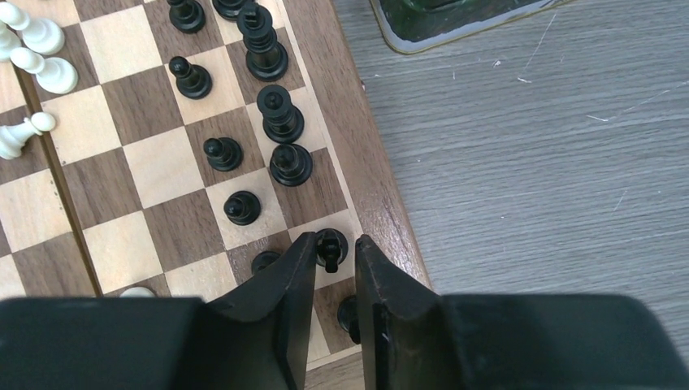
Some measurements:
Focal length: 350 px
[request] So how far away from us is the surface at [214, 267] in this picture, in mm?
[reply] 160 millimetres
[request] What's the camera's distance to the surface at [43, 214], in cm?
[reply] 15.7 centimetres
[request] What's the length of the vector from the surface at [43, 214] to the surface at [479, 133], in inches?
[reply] 8.6 inches
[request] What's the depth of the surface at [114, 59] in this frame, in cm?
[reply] 16.2 centimetres
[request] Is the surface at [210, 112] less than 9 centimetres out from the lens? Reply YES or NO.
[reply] NO
